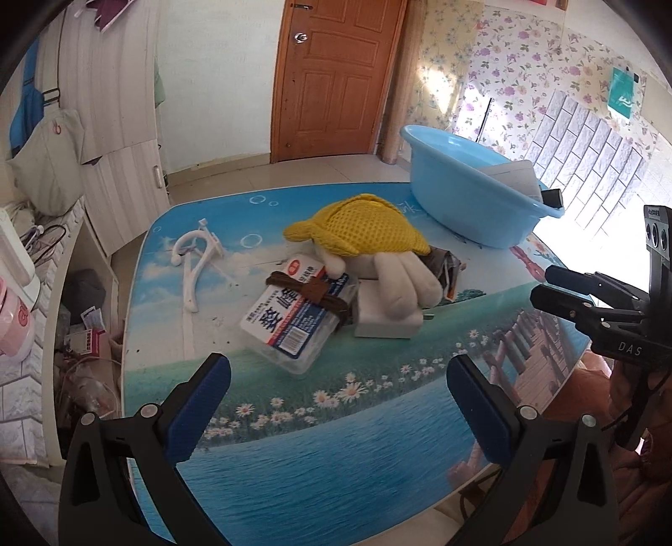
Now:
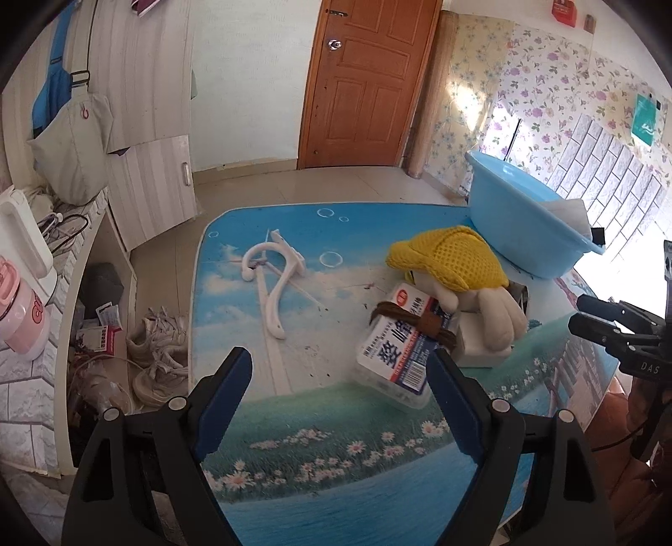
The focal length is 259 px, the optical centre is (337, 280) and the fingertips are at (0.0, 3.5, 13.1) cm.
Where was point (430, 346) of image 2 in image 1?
[315, 312]
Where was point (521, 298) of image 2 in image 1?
[444, 264]
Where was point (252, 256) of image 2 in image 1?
[182, 244]
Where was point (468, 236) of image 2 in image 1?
[368, 203]
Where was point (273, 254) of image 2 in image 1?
[200, 241]
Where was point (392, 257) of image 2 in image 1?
[288, 230]
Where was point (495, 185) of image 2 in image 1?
[428, 154]
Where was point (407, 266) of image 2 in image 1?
[299, 237]
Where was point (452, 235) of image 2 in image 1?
[349, 203]
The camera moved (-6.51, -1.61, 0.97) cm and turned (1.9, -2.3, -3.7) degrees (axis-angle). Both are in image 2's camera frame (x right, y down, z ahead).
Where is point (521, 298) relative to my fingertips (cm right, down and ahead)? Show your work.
Same point in image 1: (444, 264)
Lens distortion: too large to triangulate
Depth by eye ≈ 18.4 cm
Right of the camera ≈ 16.0 cm
Down from the camera ≈ 1.5 cm
Offset = (right, down, depth) − fingertips = (16.0, 1.5, 18.4) − (0.0, 3.5, 13.1) = (16.0, -2.0, 5.3) cm
Would the fingertips close on that exact spot? no
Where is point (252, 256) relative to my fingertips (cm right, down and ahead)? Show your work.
Same point in image 1: (182, 244)
Lens distortion: too large to triangulate
Depth by eye ≈ 22.0 cm
Right of the camera ≈ -7.5 cm
Down from the camera ≈ -2.1 cm
Offset = (right, down, depth) − fingertips = (-7.5, -2.1, 22.0) − (0.0, 3.5, 13.1) = (-7.5, -5.6, 8.9) cm
Would the fingertips close on that exact spot? no
